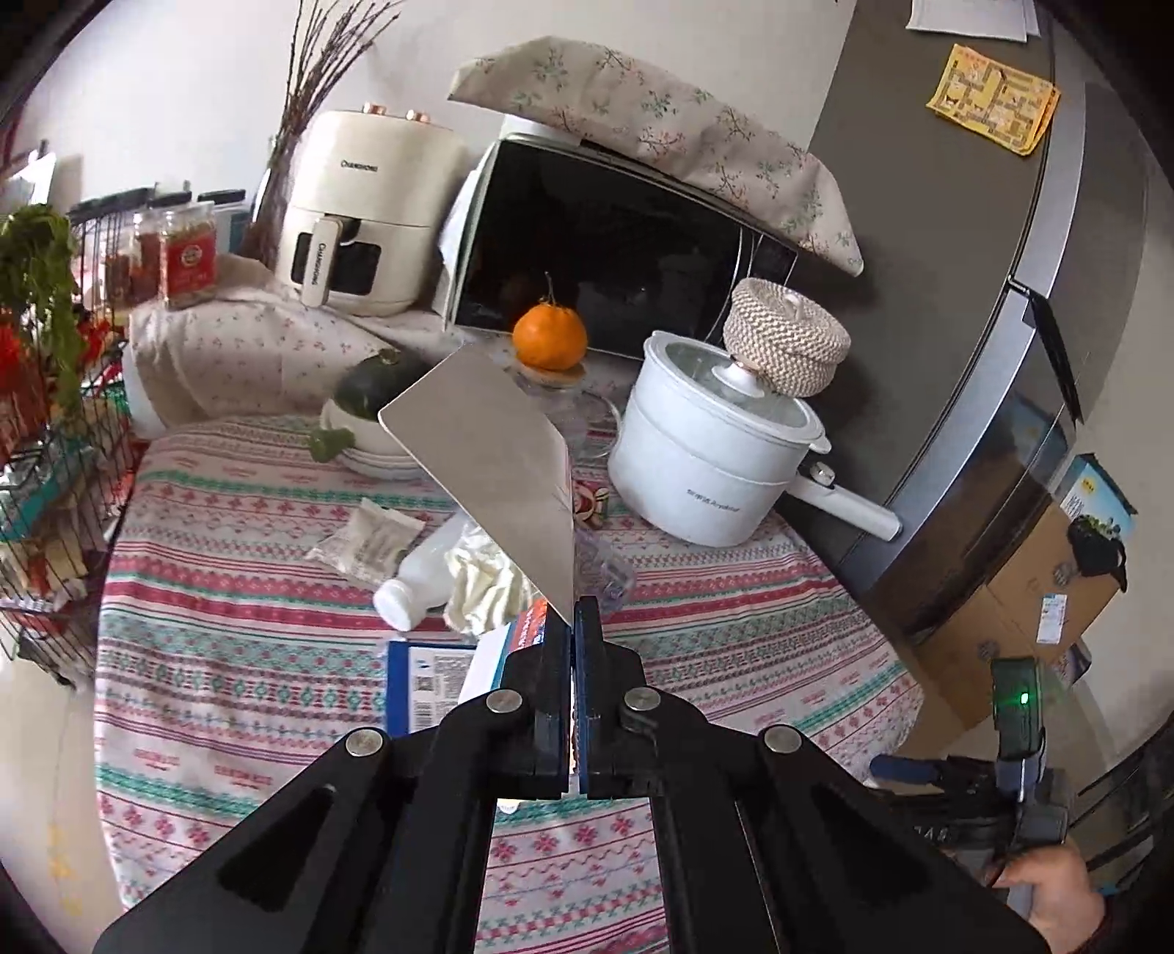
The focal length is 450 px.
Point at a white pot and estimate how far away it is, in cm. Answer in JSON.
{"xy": [706, 452], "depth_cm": 44.3}
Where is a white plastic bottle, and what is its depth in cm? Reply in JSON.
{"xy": [422, 584], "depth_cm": 32.8}
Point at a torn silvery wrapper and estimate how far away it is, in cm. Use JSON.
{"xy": [365, 551], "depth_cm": 35.4}
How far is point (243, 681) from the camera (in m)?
0.240
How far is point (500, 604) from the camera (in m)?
0.312
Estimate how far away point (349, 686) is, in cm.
27.6
